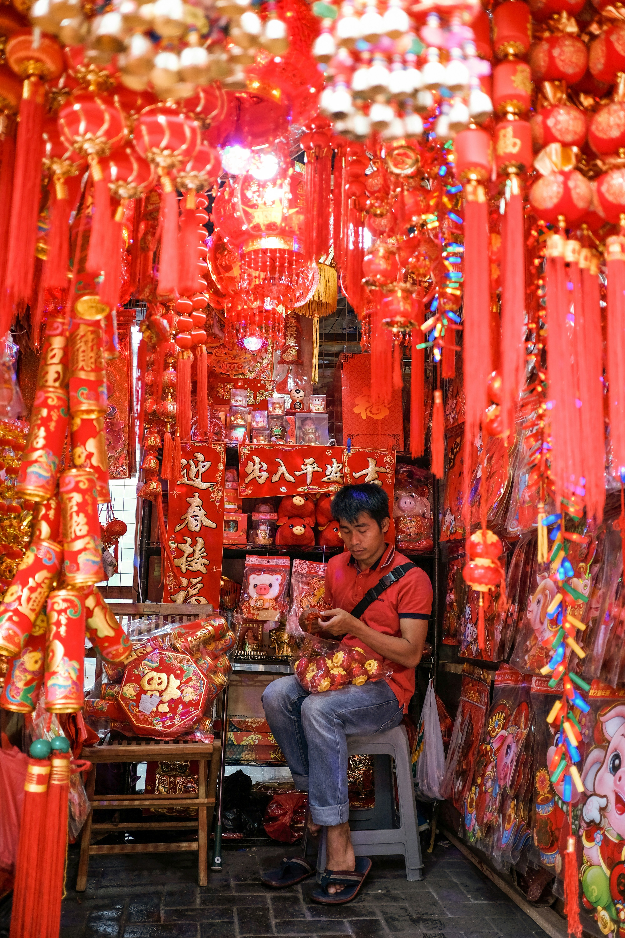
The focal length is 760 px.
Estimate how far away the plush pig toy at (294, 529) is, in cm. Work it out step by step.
Endpoints: (275, 535), (314, 535)
Actual span ~ 20.2 cm
Span in pixels = 314 - 275 = 39 px
Distance from the camera = focal length * actual span / span in pixels = 760 * 20.2 / 39 = 393.6 cm
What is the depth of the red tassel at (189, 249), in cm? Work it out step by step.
Endpoints: (187, 192), (187, 296)
Actual span ~ 17.6 cm
Span in pixels = 296 - 192 = 104 px
Distance from the camera = focal length * actual span / span in pixels = 760 * 17.6 / 104 = 128.6 cm
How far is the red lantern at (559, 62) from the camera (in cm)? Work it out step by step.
Endpoints: (529, 59), (588, 59)
Actual span ~ 10.2 cm
Span in pixels = 588 - 529 = 59 px
Distance from the camera = focal length * actual span / span in pixels = 760 * 10.2 / 59 = 131.4 cm
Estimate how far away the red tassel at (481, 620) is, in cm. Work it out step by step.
Endpoints: (481, 590), (480, 650)
Actual span ~ 11.9 cm
Span in pixels = sqrt((481 - 480)**2 + (650 - 590)**2) = 60 px
Distance from the camera = focal length * actual span / span in pixels = 760 * 11.9 / 60 = 150.7 cm
